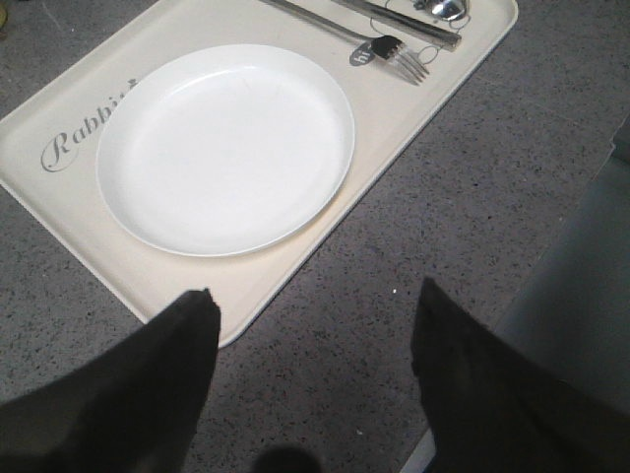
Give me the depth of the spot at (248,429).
269 mm
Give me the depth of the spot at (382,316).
292 mm
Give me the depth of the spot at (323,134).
356 mm
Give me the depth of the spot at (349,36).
407 mm
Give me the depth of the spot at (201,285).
310 mm
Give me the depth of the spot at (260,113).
372 mm
